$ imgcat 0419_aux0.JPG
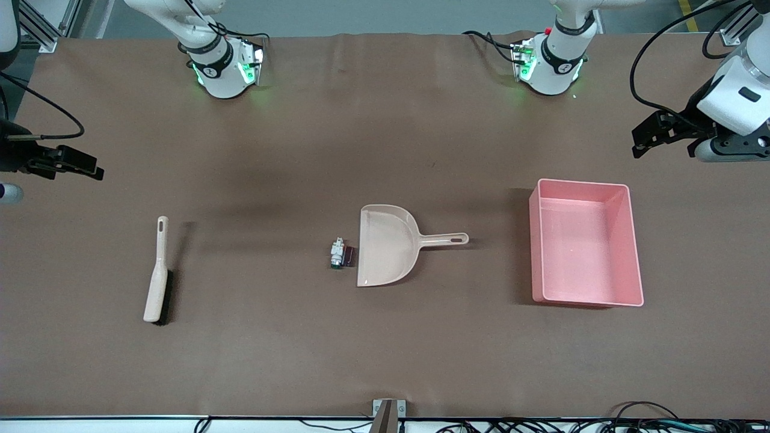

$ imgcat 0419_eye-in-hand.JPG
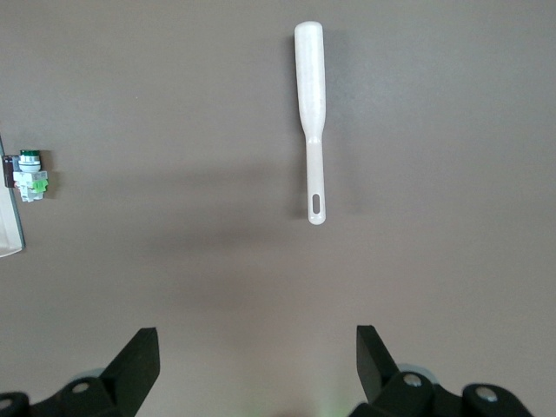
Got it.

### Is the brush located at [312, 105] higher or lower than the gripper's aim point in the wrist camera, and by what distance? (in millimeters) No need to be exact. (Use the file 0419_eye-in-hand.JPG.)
Roughly 170 mm up.

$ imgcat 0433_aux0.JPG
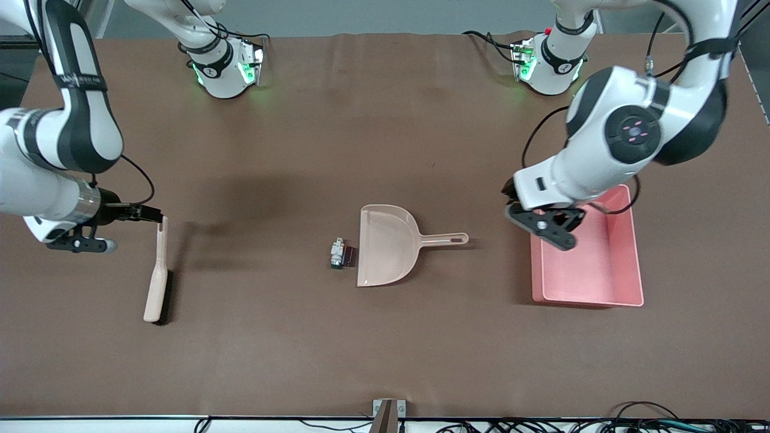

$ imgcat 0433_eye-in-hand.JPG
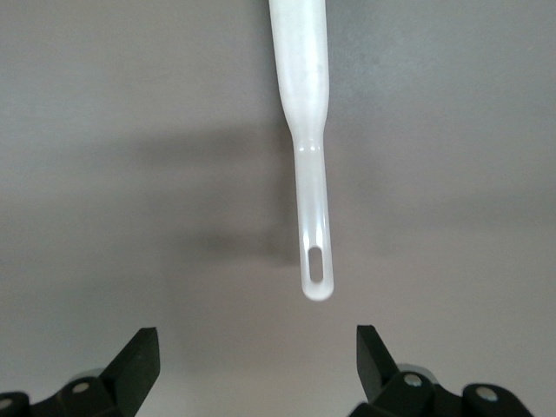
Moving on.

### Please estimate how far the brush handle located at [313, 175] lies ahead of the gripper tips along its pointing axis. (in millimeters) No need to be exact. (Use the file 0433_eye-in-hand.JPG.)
114 mm along the approach axis.

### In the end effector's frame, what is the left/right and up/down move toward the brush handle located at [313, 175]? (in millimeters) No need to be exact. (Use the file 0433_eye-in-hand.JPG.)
Move 38 mm to the right and 75 mm up to align with the brush handle located at [313, 175].

